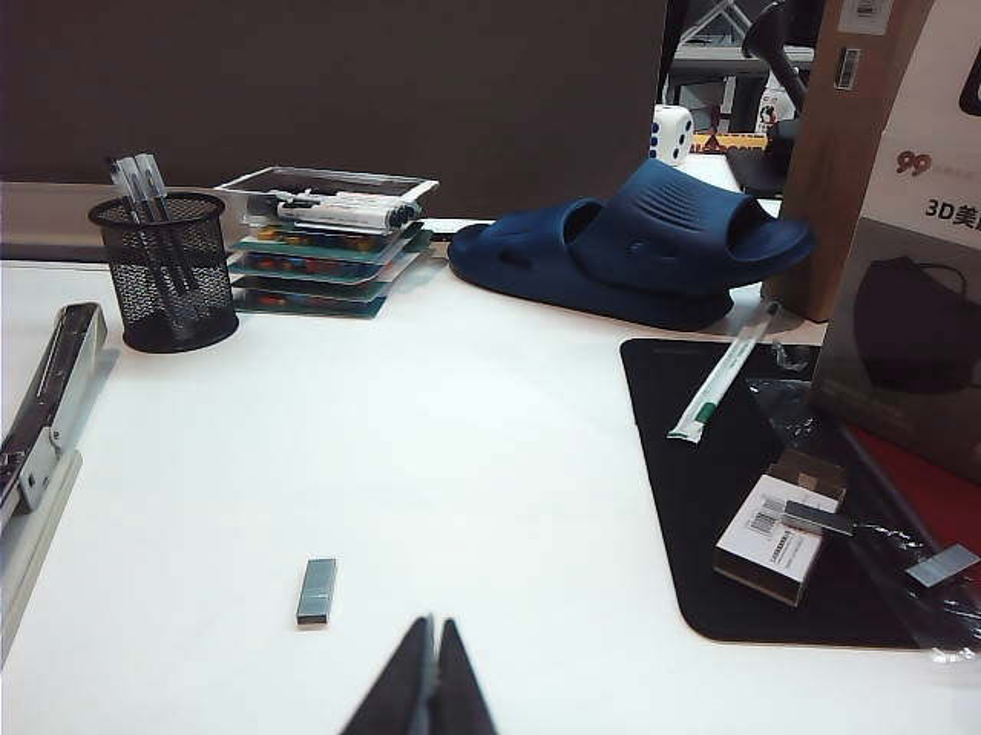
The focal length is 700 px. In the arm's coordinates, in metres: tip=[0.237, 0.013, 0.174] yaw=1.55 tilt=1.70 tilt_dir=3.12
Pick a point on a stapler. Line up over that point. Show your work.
Stapler: at (39, 443)
Where the gripper would land: below the picture
Offset right in the picture ≈ -0.235 m
Offset up in the picture ≈ 0.240 m
Picture right, in the arm's axes = (cos(yaw), sin(yaw)) = (cos(1.55), sin(1.55)) = (0.021, 1.000)
Picture up, in the arm's axes = (-sin(yaw), cos(yaw)) = (-1.000, 0.021)
Move = offset right * picture right + offset up * picture up = -0.235 * (0.021, 1.000) + 0.240 * (-1.000, 0.021) = (-0.245, -0.230) m
Target = tip + move = (0.237, 0.013) + (-0.245, -0.230) = (-0.008, -0.217) m
Distance to move = sqrt((-0.245)^2 + (-0.230)^2) = 0.336 m
Lined up to begin with (within 0.02 m)? 0.336 >= 0.02, so no
